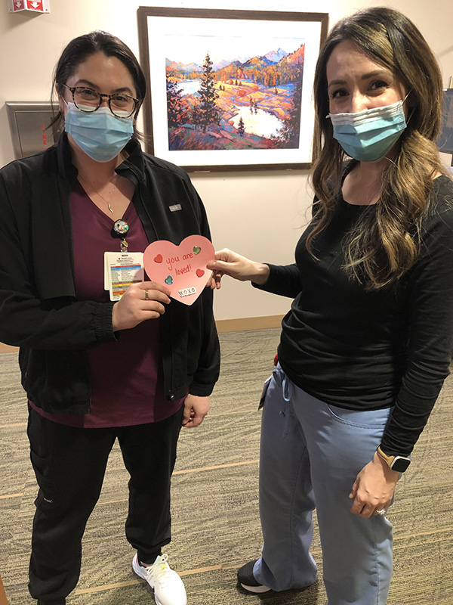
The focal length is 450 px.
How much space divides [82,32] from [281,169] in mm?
1498

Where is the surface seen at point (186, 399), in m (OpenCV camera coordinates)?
(-0.13, 0.30, 1.42)

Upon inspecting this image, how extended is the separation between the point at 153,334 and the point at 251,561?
3.40 feet

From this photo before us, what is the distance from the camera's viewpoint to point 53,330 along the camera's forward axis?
1.04 metres

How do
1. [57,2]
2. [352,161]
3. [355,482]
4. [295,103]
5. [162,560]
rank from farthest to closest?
[295,103] → [57,2] → [162,560] → [352,161] → [355,482]

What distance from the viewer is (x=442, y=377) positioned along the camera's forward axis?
3.04ft

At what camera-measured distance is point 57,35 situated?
103 inches

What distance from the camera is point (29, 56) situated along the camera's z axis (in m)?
2.63

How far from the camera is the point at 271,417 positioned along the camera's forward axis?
1334 millimetres

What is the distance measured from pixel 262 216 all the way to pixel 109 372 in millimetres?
2336

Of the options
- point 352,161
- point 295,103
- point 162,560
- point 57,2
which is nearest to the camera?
point 352,161

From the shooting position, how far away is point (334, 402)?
3.56 feet

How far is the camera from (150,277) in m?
1.09

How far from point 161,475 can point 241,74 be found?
8.30 feet

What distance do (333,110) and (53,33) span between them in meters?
2.27

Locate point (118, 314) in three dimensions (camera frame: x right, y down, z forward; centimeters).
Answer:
(-25, 3, 105)

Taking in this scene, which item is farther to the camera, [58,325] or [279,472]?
[279,472]

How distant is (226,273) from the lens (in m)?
1.29

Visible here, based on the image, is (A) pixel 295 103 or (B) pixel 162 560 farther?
(A) pixel 295 103

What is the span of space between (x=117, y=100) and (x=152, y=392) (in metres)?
0.76

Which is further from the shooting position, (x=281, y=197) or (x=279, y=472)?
(x=281, y=197)

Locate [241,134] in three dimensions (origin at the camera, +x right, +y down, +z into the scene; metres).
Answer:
(0.10, -1.14, 3.06)

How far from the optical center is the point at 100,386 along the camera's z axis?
119 cm
